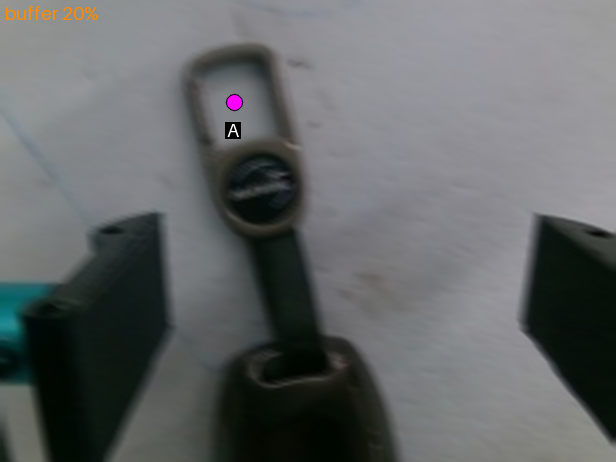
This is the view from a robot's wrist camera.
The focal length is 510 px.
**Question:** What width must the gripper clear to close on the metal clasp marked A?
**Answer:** 21 millimetres.

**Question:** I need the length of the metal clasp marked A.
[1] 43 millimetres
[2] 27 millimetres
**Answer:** 1

